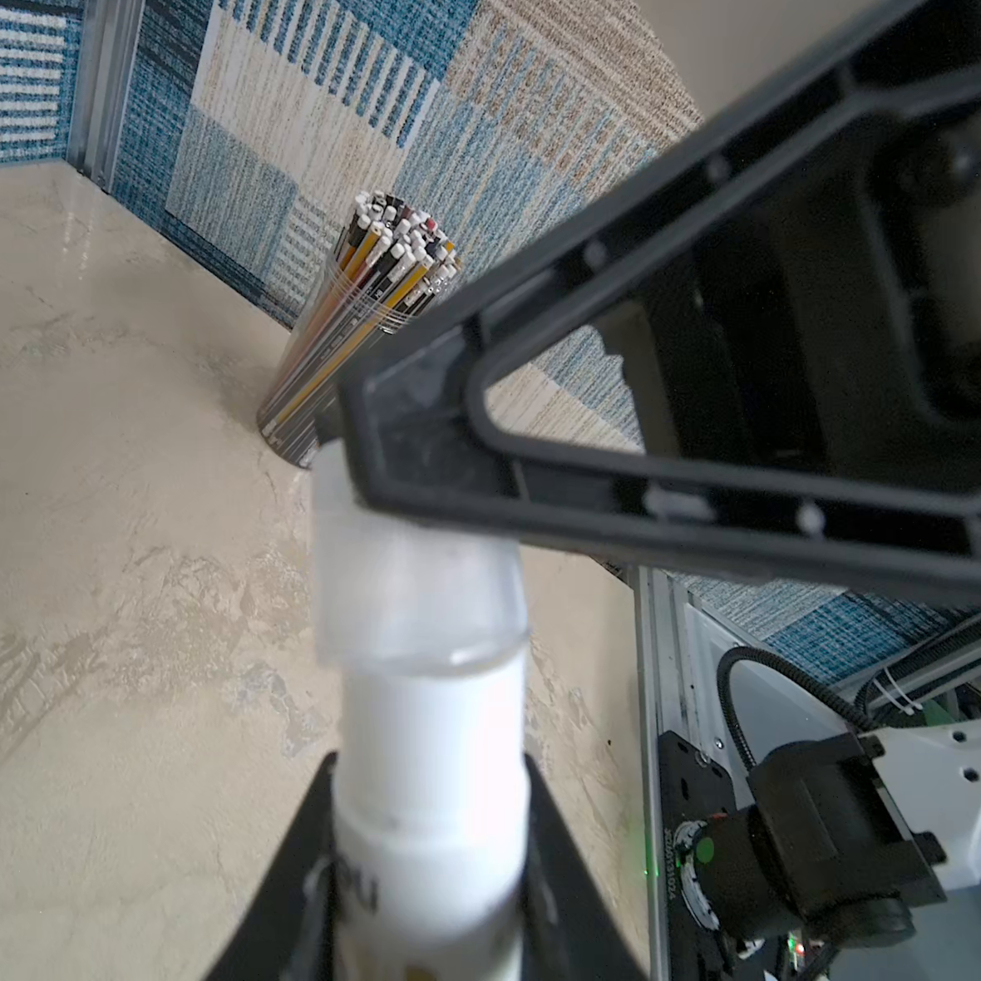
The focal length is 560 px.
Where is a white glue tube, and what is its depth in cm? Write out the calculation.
Location: (408, 934)
Opposite edges: (343, 712), (524, 710)
Size in the image = √((524 - 343)² + (712 - 710)²) = 181 px
Real size ≈ 2.1 cm
Distance from the camera = focal length · real size / size in the image = 560 · 2.1 / 181 = 6.5 cm
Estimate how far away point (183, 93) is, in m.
0.55
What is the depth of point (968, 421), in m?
0.06
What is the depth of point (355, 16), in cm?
47.6
